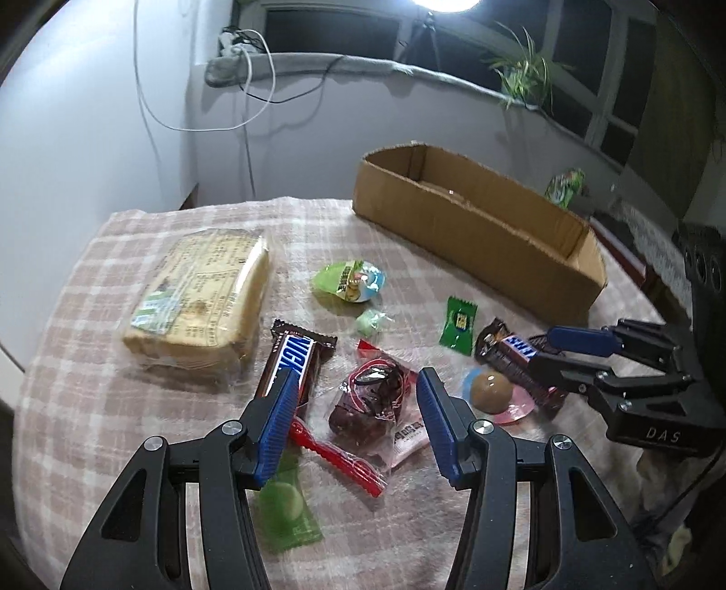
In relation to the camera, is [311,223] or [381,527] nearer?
[381,527]

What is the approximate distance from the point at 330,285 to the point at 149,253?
0.18 meters

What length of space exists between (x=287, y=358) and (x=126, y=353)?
120 mm

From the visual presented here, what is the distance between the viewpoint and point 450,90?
1.692 ft

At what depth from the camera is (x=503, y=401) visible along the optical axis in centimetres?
14.5

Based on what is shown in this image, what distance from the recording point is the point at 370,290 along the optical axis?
185 millimetres

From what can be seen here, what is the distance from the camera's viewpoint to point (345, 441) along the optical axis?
0.12m

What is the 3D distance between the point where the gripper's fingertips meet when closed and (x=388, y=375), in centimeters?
1.5

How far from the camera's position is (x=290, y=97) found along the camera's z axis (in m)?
0.49

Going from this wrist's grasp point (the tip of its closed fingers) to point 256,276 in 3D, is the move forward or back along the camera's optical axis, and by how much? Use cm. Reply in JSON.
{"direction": "forward", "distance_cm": 3.6}

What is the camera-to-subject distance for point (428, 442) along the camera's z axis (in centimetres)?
13.2

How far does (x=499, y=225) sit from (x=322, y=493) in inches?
8.22

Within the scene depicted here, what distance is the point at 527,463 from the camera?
6.1 centimetres

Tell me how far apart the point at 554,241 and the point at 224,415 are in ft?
1.30

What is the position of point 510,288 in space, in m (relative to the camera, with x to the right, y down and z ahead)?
(0.134, -0.012, 0.220)

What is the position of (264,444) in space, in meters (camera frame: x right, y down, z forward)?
(-0.027, 0.041, 0.070)

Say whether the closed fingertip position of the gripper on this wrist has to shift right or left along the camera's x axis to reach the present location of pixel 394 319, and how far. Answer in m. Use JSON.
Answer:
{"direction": "right", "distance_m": 0.026}

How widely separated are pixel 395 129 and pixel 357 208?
0.46m

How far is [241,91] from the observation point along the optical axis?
44.9cm

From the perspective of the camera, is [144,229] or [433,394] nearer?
[433,394]

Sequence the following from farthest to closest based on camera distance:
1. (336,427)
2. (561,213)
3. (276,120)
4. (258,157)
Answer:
1. (258,157)
2. (276,120)
3. (561,213)
4. (336,427)

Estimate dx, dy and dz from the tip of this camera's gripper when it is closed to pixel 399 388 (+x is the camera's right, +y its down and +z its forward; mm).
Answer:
(19, 5, -6)

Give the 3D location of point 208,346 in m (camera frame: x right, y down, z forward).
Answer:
(-0.076, 0.022, 0.126)

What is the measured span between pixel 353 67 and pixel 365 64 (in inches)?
1.09

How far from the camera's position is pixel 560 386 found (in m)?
0.12

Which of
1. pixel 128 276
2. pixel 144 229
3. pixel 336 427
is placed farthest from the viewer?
pixel 144 229
